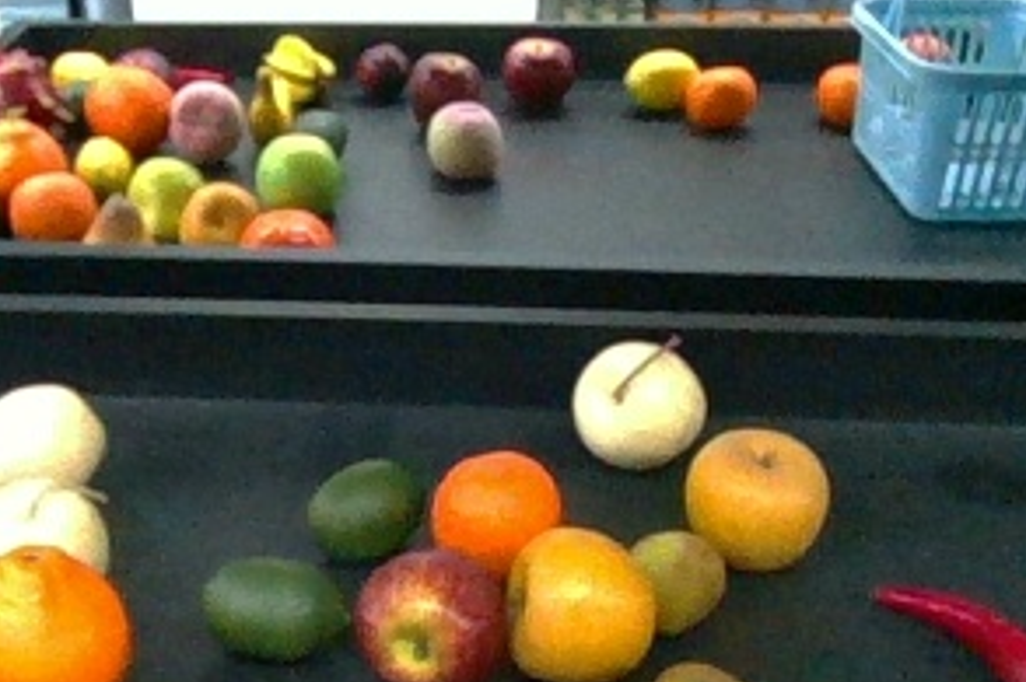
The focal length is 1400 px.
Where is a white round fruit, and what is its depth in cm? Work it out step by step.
Position in the image: (642, 403)
Edges: (572, 403), (705, 403)
Apparent span = 705 - 572 = 133 px
True span ≈ 9.0 cm
Distance from the camera = focal length × true span / apparent span = 1400 × 9.0 / 133 = 94.7 cm
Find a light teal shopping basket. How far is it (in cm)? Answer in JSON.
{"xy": [985, 127], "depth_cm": 128.5}
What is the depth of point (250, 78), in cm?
182.2
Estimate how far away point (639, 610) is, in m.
0.745
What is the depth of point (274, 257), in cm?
112.9
